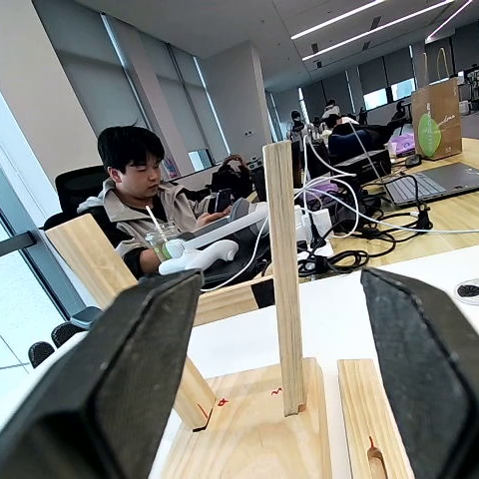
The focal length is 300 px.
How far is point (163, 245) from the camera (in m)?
0.88
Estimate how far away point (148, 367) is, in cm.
6.7
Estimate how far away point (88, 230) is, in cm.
24.9
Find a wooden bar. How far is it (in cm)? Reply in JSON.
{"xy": [277, 157], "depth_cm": 20.6}
